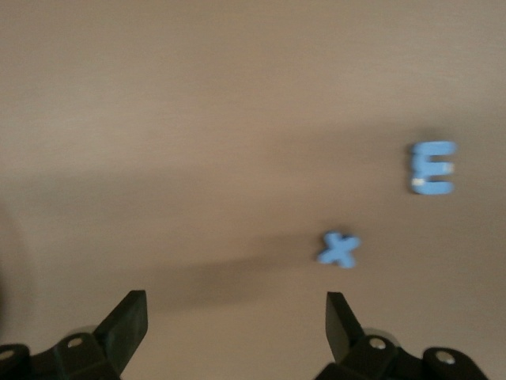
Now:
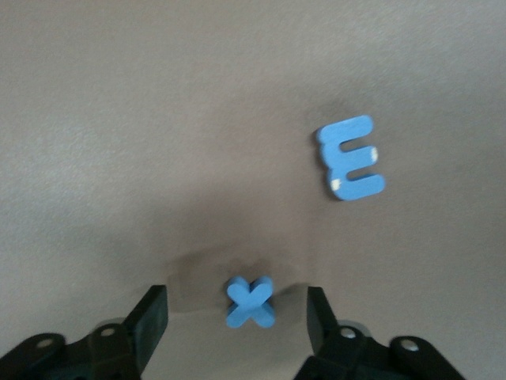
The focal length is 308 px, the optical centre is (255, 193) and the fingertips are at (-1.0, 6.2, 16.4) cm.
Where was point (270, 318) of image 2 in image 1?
[355, 262]
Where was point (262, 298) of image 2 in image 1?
[352, 247]
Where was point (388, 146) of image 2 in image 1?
[467, 162]
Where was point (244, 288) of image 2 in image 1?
[338, 238]
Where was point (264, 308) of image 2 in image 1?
[351, 253]
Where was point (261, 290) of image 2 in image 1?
[352, 241]
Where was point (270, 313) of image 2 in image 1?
[355, 258]
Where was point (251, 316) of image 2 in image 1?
[340, 257]
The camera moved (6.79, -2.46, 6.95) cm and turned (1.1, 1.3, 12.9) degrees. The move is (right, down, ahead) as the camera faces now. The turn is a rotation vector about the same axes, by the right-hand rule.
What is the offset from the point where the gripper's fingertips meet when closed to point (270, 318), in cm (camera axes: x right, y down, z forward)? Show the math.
Same point in image 1: (355, 262)
Lens distortion: small
Corrected for the turn = (355, 262) rotated by (-1.1, -1.3, -12.9) degrees = (361, 244)
Parallax in x = 361 - 270 = 91 px
Pixels from centre = 361 - 255 = 106 px
Depth = (focal length * move right - pixels from centre * move ahead) / parallax = (308 * 6.79 - 106 * 6.95) / 91 = (2091.32 - 736.7) / 91 = 1354.62 / 91 = 14.9 cm
Right of the camera = (x - centre x) * depth / focal length = (270 - 255) * 14.9 / 308 = 0.7 cm
Down from the camera = (y - centre y) * depth / focal length = (318 - 193) * 14.9 / 308 = 6.0 cm
From the fingertips = (right, down, depth) - fingertips = (0.7, 6.0, 14.9) - (-1.0, 6.2, 16.4) = (1.7, -0.2, -1.5) cm
Between the fingers? yes
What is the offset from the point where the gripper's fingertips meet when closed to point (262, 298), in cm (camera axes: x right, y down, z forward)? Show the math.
Same point in image 1: (352, 247)
Lens distortion: small
Corrected for the turn = (352, 247) rotated by (-1.1, -1.3, -12.9) degrees = (355, 230)
Parallax in x = 355 - 262 = 93 px
Pixels from centre = 355 - 255 = 100 px
Depth = (focal length * move right - pixels from centre * move ahead) / parallax = (308 * 6.79 - 100 * 6.95) / 93 = (2091.32 - 695) / 93 = 1396.32 / 93 = 15.0 cm
Right of the camera = (x - centre x) * depth / focal length = (262 - 255) * 15.0 / 308 = 0.3 cm
Down from the camera = (y - centre y) * depth / focal length = (298 - 193) * 15.0 / 308 = 5.1 cm
From the fingertips = (right, down, depth) - fingertips = (0.3, 5.1, 15.0) - (-1.0, 6.2, 16.4) = (1.3, -1.1, -1.4) cm
Between the fingers? maybe
